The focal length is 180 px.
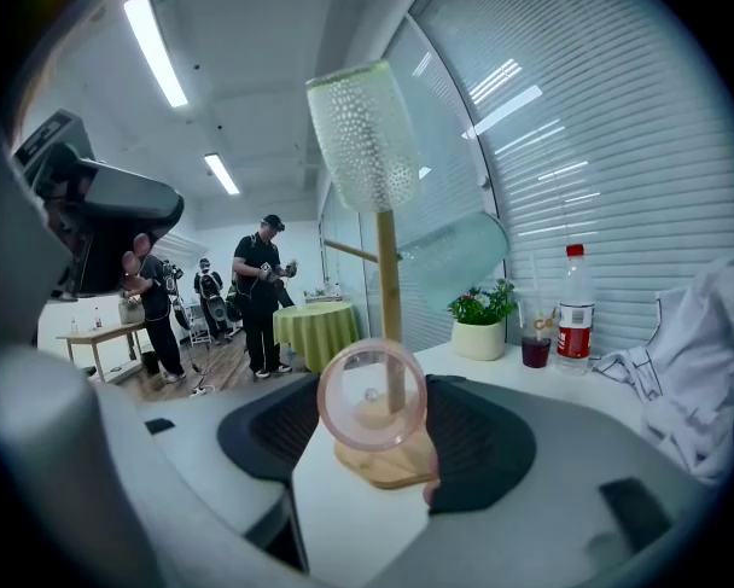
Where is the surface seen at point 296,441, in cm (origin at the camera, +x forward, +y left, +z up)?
(6.9, 3.3, -6.8)

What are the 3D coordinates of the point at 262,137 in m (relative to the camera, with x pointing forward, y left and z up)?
(2.103, 1.688, 2.474)

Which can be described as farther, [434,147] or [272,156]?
[272,156]

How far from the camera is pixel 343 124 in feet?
0.273

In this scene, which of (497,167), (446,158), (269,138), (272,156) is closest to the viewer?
(497,167)

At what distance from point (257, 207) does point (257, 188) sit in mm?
470

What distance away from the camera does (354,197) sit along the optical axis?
0.131m

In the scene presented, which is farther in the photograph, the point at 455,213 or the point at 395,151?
the point at 455,213

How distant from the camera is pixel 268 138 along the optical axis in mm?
2163

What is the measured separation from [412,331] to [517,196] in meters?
0.728

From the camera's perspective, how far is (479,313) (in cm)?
37.5

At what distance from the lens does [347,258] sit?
1.931m

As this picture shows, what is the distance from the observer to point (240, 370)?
1.974 metres

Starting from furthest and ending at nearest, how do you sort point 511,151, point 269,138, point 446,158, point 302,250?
point 302,250, point 269,138, point 446,158, point 511,151

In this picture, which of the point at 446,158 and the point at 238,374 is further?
the point at 238,374

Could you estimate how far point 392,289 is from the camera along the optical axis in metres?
0.185

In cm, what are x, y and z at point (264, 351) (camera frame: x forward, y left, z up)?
(185.4, 113.3, -65.3)

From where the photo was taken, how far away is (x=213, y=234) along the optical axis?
11.132 feet

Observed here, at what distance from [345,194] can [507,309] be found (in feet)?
1.380

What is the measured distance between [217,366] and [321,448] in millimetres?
2826

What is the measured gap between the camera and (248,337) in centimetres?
176.1

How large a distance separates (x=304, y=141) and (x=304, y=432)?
3600 mm

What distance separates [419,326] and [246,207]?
15.274ft
